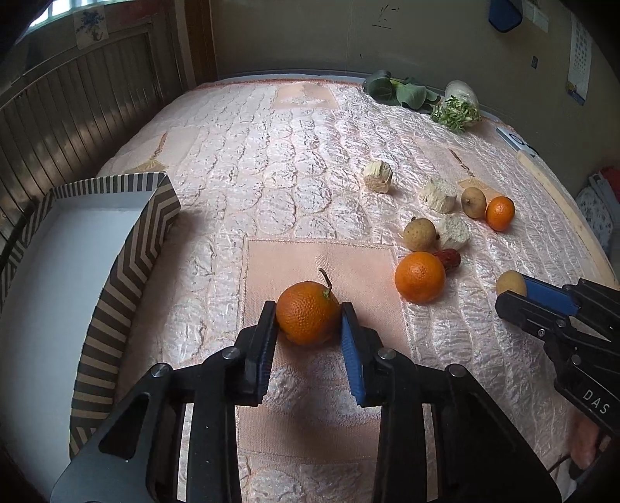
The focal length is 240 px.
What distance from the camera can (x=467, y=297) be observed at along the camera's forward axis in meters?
0.137

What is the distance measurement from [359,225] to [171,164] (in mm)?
211

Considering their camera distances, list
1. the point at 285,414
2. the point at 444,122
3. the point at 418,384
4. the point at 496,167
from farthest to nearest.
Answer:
the point at 444,122, the point at 496,167, the point at 285,414, the point at 418,384

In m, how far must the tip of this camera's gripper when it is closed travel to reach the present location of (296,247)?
0.047

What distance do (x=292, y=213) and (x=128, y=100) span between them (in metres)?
0.439

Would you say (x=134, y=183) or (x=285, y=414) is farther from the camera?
(x=134, y=183)

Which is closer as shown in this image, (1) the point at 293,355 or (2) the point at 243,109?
(1) the point at 293,355

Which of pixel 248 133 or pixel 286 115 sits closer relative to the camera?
pixel 248 133

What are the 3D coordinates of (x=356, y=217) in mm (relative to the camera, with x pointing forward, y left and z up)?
(174, -37, 26)

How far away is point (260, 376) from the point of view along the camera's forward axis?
0.241 feet

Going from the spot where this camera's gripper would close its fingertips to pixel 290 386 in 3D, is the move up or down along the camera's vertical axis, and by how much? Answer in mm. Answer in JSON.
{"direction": "down", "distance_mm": 33}

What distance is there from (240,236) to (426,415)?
0.533 ft

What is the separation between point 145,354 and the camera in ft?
0.362

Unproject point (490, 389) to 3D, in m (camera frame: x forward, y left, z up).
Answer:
(0.099, -0.117, -0.087)

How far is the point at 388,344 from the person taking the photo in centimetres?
12.1

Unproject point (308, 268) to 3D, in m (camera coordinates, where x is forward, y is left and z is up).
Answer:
(0.148, -0.001, -0.010)

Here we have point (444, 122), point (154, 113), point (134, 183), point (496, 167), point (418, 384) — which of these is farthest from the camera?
point (154, 113)

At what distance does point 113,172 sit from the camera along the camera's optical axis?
223 mm

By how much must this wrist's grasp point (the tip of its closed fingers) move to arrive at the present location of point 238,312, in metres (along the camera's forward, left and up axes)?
(0.000, 0.039, 0.001)

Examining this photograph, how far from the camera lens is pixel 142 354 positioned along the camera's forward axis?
0.361ft

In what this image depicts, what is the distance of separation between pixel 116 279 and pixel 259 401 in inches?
4.17

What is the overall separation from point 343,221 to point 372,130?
17.7 centimetres

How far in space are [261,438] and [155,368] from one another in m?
0.065

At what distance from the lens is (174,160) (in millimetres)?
227

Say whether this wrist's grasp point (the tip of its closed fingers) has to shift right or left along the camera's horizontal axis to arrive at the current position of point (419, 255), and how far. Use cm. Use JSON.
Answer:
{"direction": "right", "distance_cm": 6.4}

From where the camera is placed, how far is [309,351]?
0.119 meters

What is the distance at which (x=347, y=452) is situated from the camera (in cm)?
8.6
